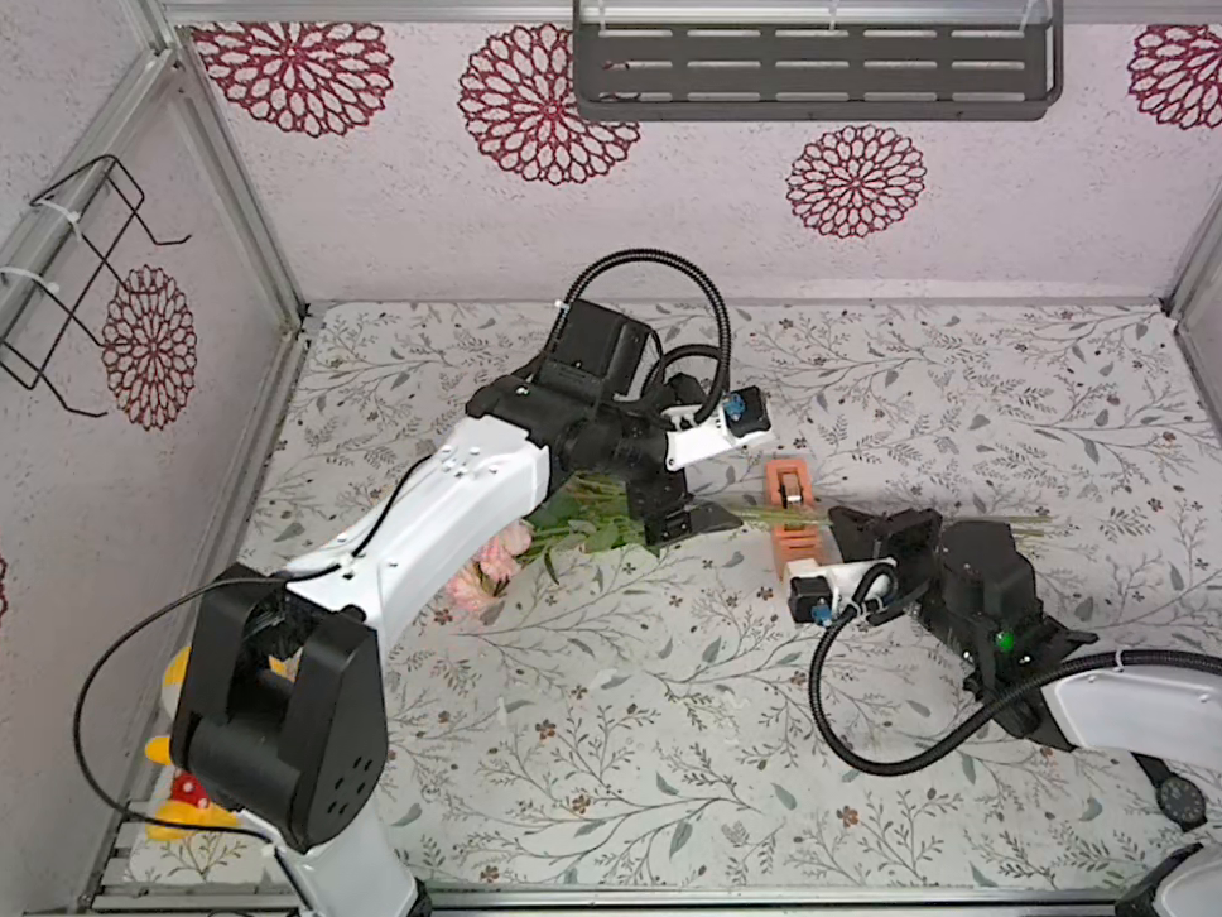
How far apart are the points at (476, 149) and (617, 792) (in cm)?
71.8
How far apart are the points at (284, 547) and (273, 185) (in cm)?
44.0
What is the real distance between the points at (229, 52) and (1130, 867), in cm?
118.0
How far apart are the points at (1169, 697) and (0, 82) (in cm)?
96.6
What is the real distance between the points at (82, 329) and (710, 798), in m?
0.679
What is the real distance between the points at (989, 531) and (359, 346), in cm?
83.6
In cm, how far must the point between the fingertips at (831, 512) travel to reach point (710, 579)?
17.1
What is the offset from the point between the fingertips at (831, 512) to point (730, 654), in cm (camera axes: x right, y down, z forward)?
-9.4, 14.8, 4.8
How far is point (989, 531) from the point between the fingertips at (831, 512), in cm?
20.2
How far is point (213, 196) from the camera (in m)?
1.098
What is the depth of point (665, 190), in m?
1.151
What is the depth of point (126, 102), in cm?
90.2
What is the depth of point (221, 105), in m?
1.043
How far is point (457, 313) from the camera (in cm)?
123.1
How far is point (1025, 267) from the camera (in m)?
1.255
